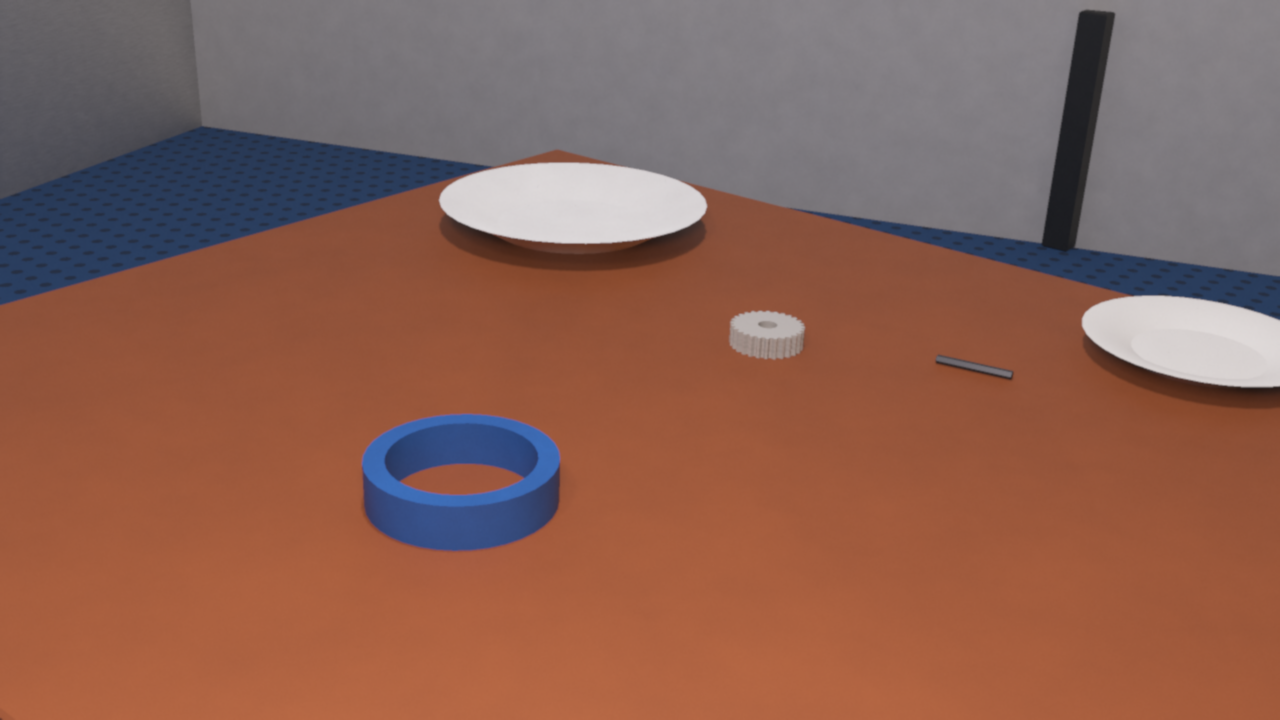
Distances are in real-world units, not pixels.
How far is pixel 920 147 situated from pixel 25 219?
2.04 metres

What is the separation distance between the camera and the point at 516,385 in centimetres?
82.3

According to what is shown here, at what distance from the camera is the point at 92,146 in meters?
3.48

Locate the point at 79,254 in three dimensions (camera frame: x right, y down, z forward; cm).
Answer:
(-117.9, -22.2, 290.3)

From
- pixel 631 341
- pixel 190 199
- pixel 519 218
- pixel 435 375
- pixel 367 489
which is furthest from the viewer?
pixel 190 199

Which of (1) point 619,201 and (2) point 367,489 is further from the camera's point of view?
(1) point 619,201

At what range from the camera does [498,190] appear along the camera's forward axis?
3.732 ft

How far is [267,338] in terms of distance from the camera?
87.3cm

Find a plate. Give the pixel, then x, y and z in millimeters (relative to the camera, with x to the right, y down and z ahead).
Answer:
(573,206), at (-55, -126, 1134)

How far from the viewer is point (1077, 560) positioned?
664 millimetres

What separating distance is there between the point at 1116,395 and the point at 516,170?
1.776 ft

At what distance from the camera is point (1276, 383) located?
82.9cm

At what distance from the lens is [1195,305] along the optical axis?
950mm

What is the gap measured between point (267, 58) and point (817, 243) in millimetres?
2976

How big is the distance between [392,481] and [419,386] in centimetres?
16.1

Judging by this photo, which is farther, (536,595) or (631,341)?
(631,341)

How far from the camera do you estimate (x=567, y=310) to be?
93.5 cm

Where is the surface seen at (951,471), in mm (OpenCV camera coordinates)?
(168, 60, 743)
